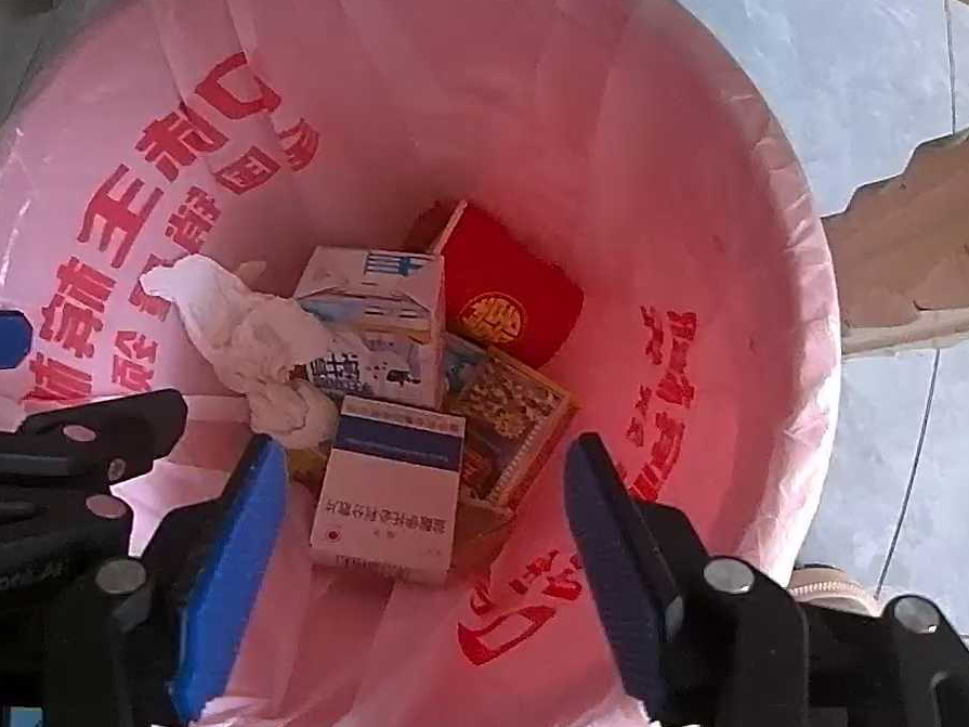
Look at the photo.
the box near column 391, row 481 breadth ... 6.0 cm
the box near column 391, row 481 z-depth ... 29.0 cm
